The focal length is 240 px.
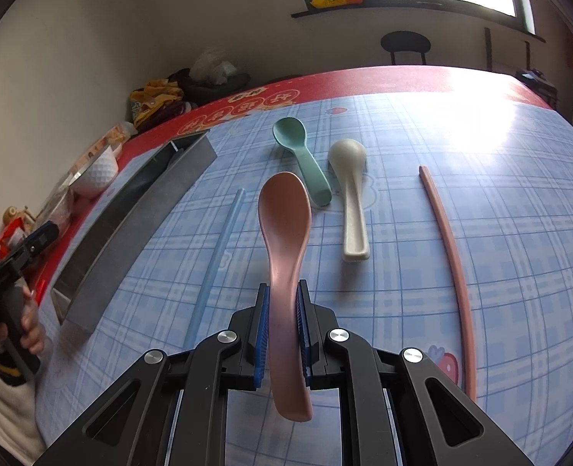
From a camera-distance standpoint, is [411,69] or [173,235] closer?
[173,235]

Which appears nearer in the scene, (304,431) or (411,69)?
(304,431)

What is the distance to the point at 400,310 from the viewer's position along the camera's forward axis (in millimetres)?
115

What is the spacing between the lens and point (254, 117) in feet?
1.18

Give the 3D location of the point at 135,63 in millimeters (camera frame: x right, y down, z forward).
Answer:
(-762, -870, 791)

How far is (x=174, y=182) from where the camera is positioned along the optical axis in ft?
0.80

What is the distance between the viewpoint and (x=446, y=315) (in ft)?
0.34

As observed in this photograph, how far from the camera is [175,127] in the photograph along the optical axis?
20.25 inches

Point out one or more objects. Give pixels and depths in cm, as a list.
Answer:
- pink spoon [285, 225]: 14.2 cm
- white spoon [349, 187]: 17.4 cm
- green spoon [301, 152]: 20.5 cm

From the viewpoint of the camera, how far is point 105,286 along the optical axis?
0.18 m

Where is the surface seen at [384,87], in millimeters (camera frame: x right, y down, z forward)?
(163, -239, 315)

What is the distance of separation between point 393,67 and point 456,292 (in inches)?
20.10

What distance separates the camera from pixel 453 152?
178 millimetres

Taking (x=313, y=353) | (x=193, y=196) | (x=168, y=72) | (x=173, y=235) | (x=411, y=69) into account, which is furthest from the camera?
(x=168, y=72)

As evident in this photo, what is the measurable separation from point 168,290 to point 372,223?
0.546 feet

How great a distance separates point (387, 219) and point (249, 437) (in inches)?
6.37

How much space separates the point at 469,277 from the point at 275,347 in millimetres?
118

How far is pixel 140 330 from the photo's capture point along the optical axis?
0.509ft
